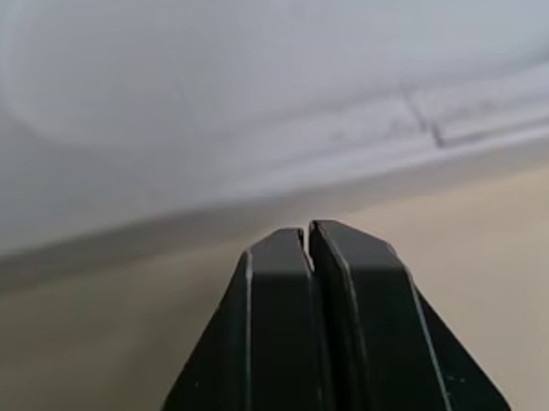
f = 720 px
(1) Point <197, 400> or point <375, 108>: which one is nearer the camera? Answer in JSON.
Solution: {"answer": "point <197, 400>"}
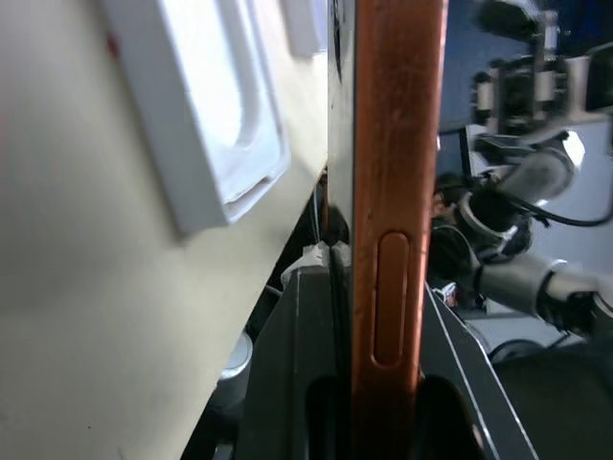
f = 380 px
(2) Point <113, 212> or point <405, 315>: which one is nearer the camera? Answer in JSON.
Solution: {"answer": "point <405, 315>"}
